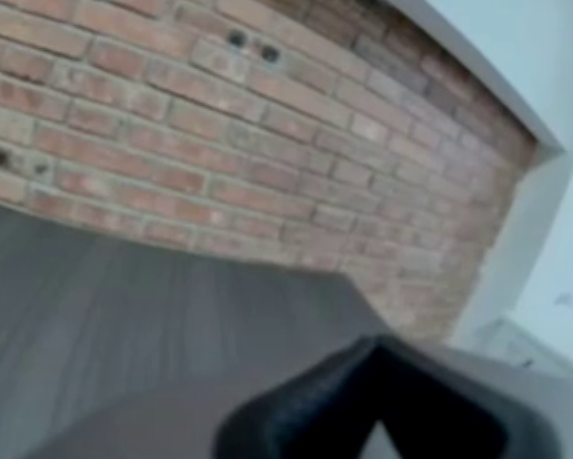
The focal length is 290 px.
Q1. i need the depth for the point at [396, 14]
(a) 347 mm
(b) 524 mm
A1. (b) 524 mm

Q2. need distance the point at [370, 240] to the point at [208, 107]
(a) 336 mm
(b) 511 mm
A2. (b) 511 mm

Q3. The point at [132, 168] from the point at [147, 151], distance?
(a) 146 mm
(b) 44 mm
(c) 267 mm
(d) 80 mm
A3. (b) 44 mm

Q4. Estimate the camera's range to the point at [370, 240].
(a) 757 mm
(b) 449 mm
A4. (a) 757 mm

